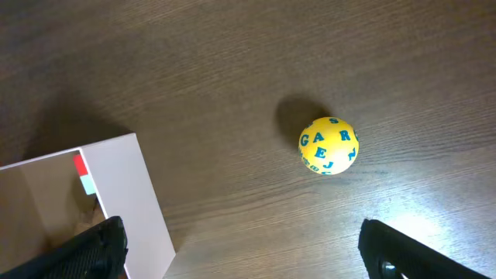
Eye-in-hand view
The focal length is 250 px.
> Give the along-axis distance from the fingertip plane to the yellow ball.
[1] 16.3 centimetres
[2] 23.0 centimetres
1
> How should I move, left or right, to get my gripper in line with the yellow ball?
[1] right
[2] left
1
